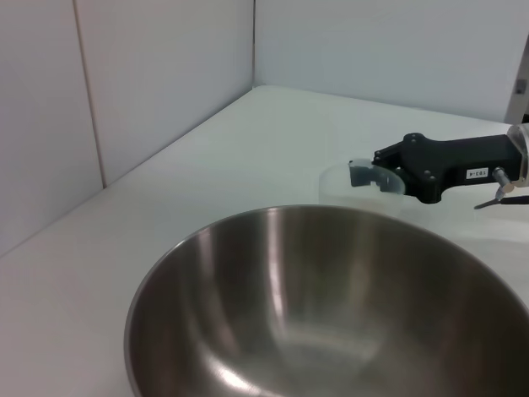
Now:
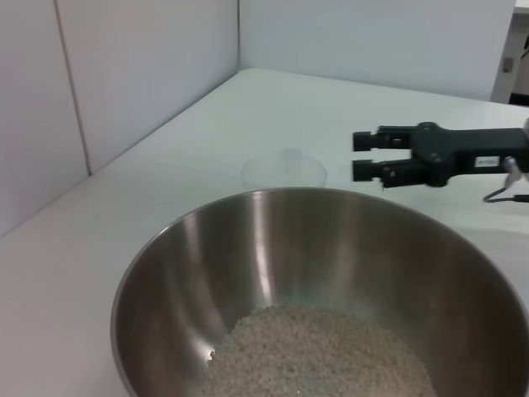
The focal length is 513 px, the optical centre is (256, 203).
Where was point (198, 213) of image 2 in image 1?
[212, 228]
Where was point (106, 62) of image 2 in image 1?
[125, 77]
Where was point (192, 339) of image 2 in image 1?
[203, 354]
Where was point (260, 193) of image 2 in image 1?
[274, 210]
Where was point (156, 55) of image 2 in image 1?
[173, 71]
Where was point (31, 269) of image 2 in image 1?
[44, 280]
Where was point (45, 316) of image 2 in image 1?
[57, 327]
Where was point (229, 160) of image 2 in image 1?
[242, 175]
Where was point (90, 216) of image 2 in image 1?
[104, 228]
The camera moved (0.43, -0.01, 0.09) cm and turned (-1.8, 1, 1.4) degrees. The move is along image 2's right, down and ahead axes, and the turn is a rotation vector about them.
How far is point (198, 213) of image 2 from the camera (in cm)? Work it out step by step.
Same point in image 1: (212, 228)
Lens distortion: small
With the camera's turn undone = (212, 228) rotated by (1.8, -1, -1.4) degrees = (203, 213)
Shift in x = 203 - 198 = 5 px, too small to triangulate
Estimated depth ≈ 34.0 cm
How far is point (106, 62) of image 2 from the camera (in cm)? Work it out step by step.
Same point in image 1: (125, 77)
Lens distortion: small
With the camera's turn undone = (125, 77) rotated by (1.8, -1, -1.4) degrees = (111, 63)
Shift in x = 111 - 106 = 5 px, too small to triangulate
Estimated depth ≈ 54.2 cm
